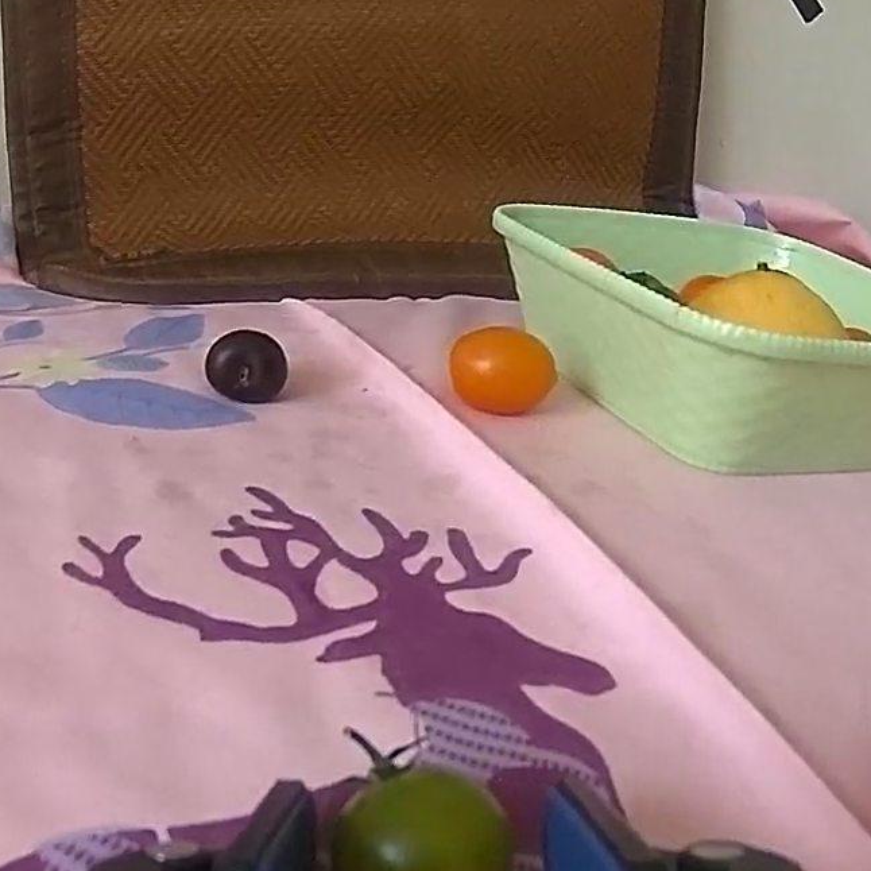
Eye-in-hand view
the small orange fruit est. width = 0.037 m.
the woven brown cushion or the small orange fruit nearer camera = The small orange fruit.
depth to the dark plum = 0.309 m.
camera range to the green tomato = 0.140 m.
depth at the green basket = 0.296 m.
